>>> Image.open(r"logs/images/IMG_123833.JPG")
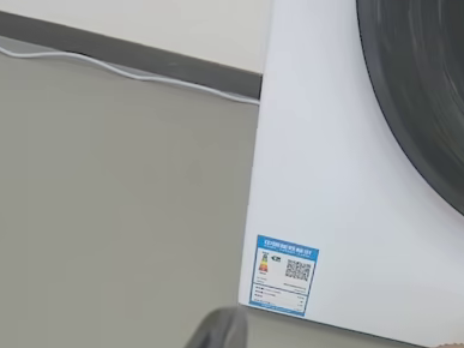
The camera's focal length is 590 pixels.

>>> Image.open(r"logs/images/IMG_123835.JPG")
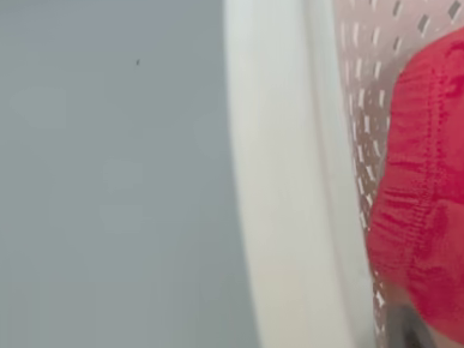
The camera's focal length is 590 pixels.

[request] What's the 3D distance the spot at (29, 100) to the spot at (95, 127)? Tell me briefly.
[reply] Approximately 41 millimetres.
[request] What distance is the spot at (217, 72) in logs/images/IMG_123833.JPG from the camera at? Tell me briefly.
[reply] 1286 millimetres or so.
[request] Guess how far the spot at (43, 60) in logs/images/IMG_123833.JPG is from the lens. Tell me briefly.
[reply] Estimated at 1309 millimetres.
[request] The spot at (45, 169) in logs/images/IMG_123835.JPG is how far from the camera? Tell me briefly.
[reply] The depth is 342 millimetres.
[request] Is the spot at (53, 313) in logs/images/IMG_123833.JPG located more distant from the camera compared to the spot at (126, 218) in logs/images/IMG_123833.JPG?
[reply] no
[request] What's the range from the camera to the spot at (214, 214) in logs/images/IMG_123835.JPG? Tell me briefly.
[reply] Maybe 315 millimetres.
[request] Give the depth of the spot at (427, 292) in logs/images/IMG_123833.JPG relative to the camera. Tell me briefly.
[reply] Looks like 625 millimetres.
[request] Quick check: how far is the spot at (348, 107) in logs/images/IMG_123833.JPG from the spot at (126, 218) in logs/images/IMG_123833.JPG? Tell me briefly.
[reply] roughly 471 millimetres
